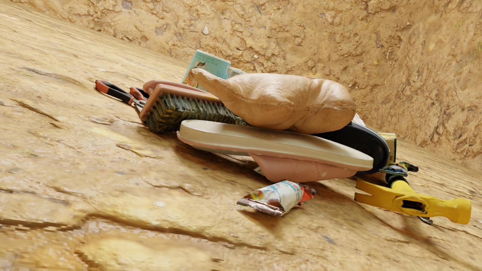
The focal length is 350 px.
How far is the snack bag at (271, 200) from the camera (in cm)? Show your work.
Endpoints: (237, 203), (315, 190)
True size ≈ 8.0 cm
Apparent size = √((315 - 237)² + (203 - 190)²) = 79 px
Distance from the camera = focal length · true size / apparent size = 350 · 8.0 / 79 = 35.4 cm
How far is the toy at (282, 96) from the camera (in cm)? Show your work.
Endpoints: (198, 83), (354, 103)
True size ≈ 21.0 cm
Apparent size = √((354 - 198)² + (103 - 83)²) = 157 px
Distance from the camera = focal length · true size / apparent size = 350 · 21.0 / 157 = 46.8 cm
